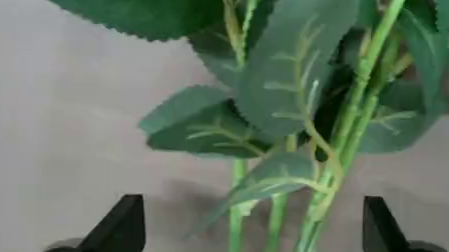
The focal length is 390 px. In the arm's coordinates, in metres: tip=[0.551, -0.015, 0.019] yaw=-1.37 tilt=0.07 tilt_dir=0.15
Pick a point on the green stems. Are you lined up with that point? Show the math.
Green stems: pixel (273, 246)
Going straight down, the gripper lands at: (255, 203)
Error right in the picture ≈ 0.007 m
Error up in the picture ≈ -0.026 m
Picture right, in the arm's axes = (cos(yaw), sin(yaw)) = (cos(-1.37), sin(-1.37)) = (0.199, -0.980)
Picture up, in the arm's axes = (-sin(yaw), cos(yaw)) = (0.980, 0.199)
Move = error right × picture right + error up × picture up = 0.007 × (0.199, -0.980) + (-0.026) × (0.980, 0.199) = (-0.024, -0.012) m
Goal = tip + move = (0.551, -0.015) + (-0.024, -0.012) = (0.527, -0.027) m
Length of the move = √((-0.024)² + (-0.012)²) = 0.027 m
Lined up (within 0.02 m)? 0.027 ≥ 0.02, so no
